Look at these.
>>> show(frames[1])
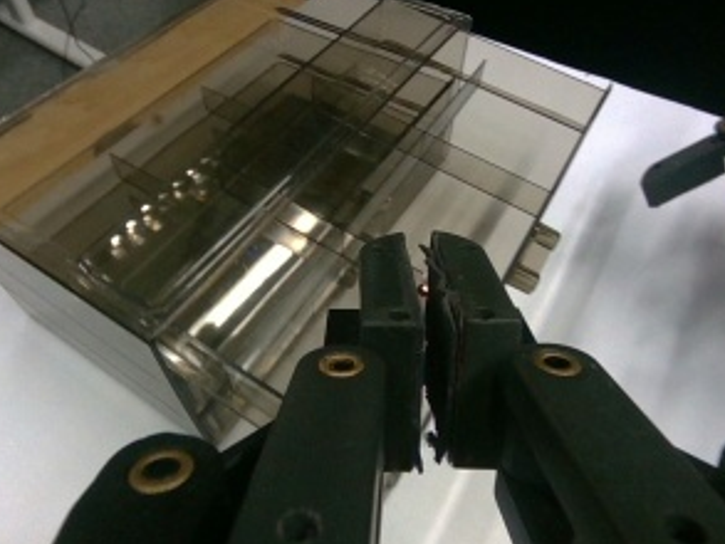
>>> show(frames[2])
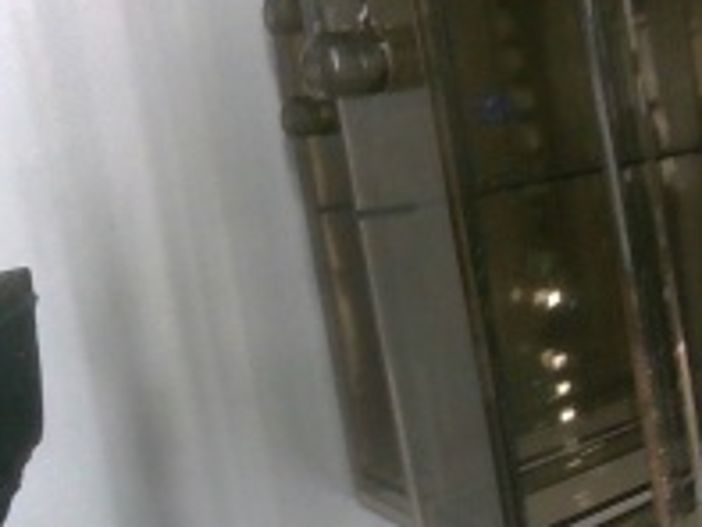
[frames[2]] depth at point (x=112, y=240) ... 185 millimeters
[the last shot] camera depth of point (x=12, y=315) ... 81 millimeters
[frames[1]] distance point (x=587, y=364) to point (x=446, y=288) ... 25 millimeters
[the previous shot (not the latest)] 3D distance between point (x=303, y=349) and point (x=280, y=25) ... 214 millimeters
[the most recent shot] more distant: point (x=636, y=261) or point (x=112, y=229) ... point (x=112, y=229)
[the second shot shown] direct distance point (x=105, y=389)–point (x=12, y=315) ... 108 millimeters
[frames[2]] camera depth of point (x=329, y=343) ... 212 millimeters
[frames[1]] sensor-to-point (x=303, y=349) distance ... 279 millimeters
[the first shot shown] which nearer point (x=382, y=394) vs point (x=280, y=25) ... point (x=382, y=394)
